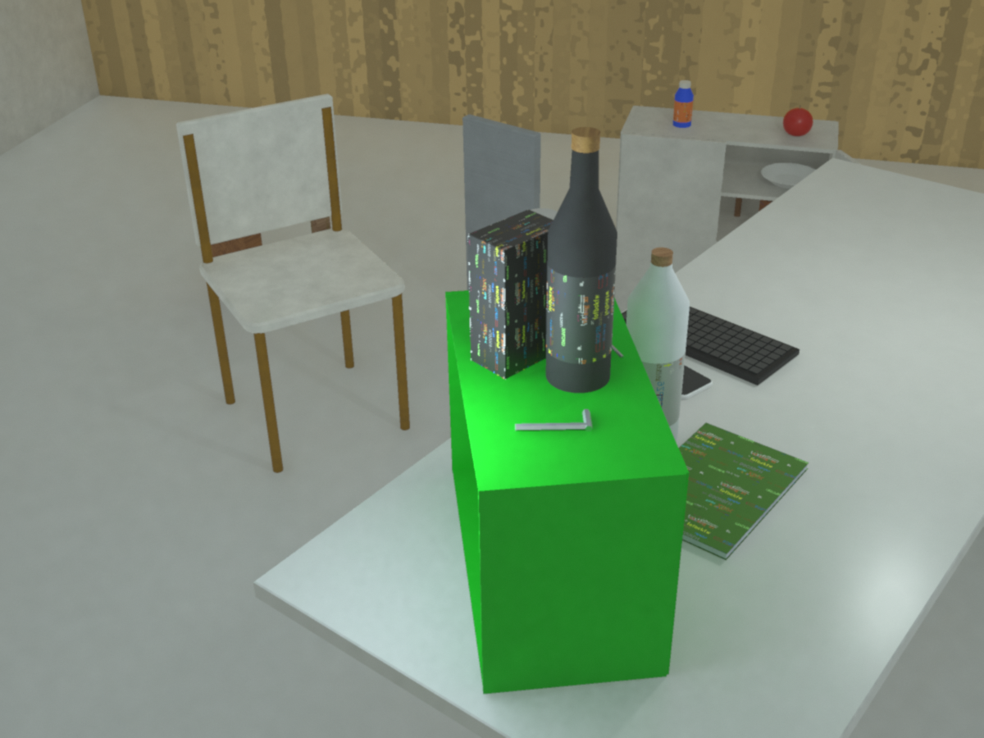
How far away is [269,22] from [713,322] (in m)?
3.823

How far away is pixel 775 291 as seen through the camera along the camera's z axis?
7.055 feet

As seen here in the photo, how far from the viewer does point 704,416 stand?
71.11 inches

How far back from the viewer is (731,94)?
15.996 ft

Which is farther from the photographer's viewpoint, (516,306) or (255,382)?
(255,382)

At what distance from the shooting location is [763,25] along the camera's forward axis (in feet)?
15.403

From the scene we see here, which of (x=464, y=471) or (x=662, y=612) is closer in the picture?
(x=662, y=612)

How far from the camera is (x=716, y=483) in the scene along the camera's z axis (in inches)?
64.75

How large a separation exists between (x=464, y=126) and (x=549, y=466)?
2.300 meters

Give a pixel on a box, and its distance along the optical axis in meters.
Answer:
(508,293), 1.296 meters

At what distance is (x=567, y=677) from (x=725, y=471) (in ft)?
1.528

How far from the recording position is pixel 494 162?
334.5 centimetres

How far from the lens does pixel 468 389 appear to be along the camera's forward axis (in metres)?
1.336

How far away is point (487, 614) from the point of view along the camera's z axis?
4.164 feet

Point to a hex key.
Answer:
[558,425]

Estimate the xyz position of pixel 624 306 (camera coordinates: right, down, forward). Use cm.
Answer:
(38.8, -18.4, 337.2)

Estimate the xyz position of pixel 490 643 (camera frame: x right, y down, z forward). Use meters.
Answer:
(-0.001, 0.308, 1.293)

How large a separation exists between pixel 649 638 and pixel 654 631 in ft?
0.036

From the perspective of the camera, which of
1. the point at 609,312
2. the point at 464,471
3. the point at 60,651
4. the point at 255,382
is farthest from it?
the point at 255,382
